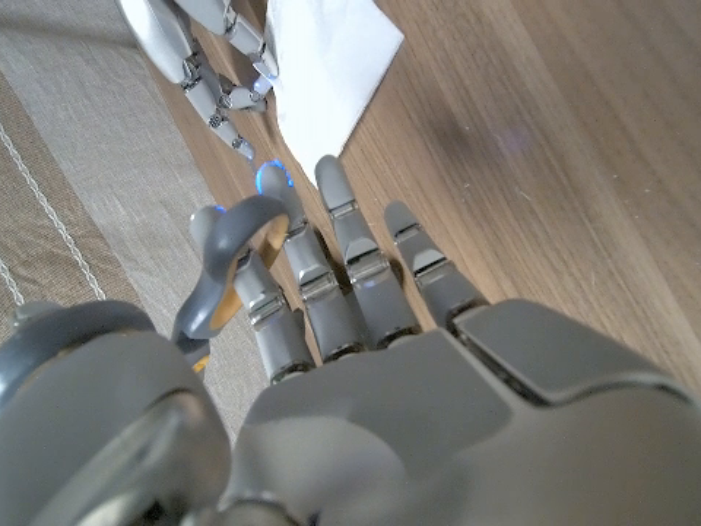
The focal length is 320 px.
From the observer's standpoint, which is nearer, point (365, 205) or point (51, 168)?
point (365, 205)

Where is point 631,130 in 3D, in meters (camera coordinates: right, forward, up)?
(0.119, 0.162, 0.052)

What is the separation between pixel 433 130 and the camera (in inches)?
9.05

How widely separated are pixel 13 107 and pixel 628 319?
92.4 centimetres

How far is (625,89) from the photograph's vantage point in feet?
0.517

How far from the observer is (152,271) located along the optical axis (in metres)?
0.596

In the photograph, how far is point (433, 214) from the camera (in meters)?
0.258

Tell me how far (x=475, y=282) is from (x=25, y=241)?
726mm

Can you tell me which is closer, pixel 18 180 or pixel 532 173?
pixel 532 173

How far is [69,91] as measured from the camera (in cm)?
60.3

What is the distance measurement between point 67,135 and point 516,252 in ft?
2.612

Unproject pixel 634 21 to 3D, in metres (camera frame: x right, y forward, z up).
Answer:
(0.109, 0.148, 0.087)

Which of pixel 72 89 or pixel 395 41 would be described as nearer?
pixel 395 41

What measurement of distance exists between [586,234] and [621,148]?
4.1 centimetres

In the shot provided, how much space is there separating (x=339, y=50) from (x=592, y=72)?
0.166 meters

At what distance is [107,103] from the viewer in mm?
634

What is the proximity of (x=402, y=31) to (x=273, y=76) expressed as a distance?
0.533 ft

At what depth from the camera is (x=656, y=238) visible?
0.561 ft

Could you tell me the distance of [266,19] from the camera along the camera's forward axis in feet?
1.011

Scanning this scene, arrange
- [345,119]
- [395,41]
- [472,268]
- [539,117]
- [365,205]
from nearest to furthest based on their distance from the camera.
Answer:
[539,117], [395,41], [472,268], [345,119], [365,205]

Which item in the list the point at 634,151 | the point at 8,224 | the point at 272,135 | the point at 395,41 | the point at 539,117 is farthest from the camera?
the point at 8,224

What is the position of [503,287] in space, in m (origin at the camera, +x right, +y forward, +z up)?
(0.101, 0.239, -0.015)

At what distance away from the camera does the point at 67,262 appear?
20.92 inches
